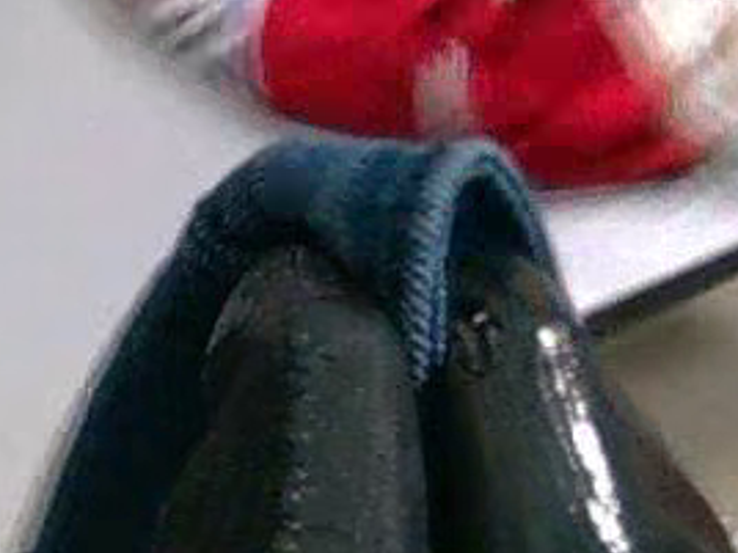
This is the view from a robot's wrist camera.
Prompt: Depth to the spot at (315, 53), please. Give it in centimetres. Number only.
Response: 46.5

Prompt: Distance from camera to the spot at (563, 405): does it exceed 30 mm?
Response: yes

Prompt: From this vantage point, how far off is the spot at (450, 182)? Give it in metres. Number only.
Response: 0.081

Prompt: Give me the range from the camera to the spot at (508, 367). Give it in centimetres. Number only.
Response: 7.2

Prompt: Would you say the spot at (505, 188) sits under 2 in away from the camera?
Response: no

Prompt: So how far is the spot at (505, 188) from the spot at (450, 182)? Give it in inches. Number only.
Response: 0.3

